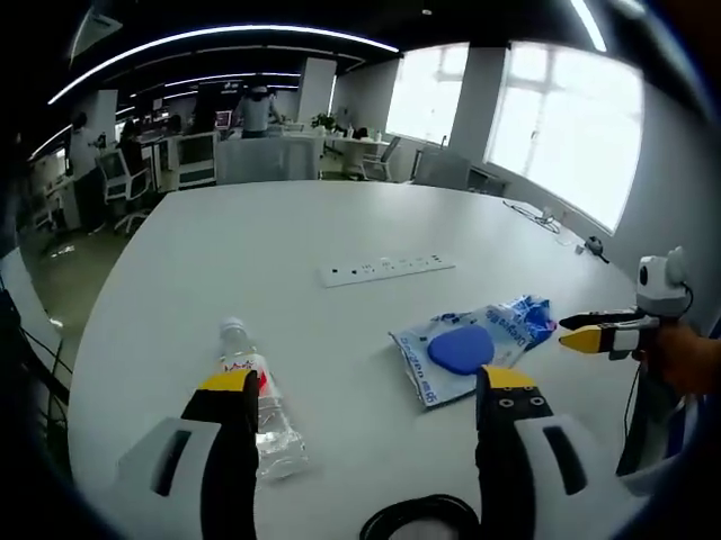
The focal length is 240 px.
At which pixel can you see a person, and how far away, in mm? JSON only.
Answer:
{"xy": [257, 109], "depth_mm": 1792}

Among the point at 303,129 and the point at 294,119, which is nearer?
the point at 303,129

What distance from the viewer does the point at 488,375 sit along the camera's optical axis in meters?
0.092

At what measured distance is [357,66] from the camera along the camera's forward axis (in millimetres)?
4416

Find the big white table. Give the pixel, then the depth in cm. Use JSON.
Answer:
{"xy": [282, 225], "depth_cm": 51.8}

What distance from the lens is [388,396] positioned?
235 mm

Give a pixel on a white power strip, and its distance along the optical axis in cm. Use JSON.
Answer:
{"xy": [386, 268], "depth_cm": 44.5}

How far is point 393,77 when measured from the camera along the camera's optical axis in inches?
138.43

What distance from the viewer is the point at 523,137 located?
188.1cm

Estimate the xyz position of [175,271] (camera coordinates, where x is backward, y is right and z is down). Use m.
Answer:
(-0.324, -0.344, 0.008)

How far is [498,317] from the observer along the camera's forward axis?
338mm

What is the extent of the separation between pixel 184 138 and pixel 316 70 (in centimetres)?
433.3

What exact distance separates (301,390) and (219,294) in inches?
7.90

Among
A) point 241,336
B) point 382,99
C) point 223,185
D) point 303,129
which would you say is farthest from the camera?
point 382,99

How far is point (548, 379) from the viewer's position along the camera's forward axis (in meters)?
0.262

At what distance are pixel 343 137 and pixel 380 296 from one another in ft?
10.232

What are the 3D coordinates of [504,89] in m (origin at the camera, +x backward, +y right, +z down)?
(-1.844, 1.621, -2.101)

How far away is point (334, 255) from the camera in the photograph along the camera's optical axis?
449 mm

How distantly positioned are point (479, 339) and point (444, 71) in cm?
392.8

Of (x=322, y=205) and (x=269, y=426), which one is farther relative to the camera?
(x=322, y=205)
